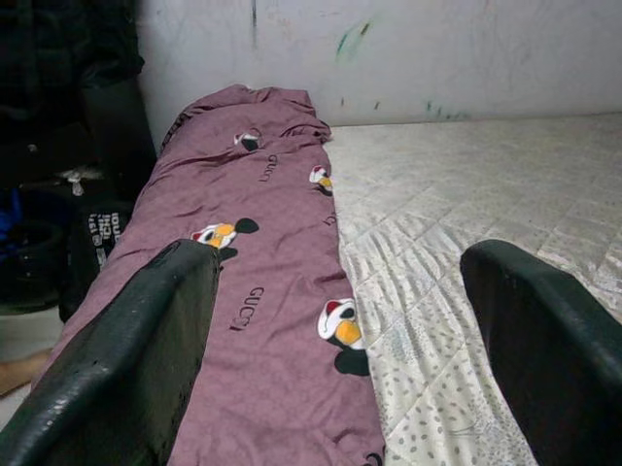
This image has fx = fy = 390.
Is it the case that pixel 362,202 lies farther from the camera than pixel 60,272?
No
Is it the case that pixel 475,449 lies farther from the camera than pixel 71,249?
No
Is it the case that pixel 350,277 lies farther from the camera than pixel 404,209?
No
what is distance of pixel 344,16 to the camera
121.6 centimeters
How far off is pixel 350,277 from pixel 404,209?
26.4 centimeters
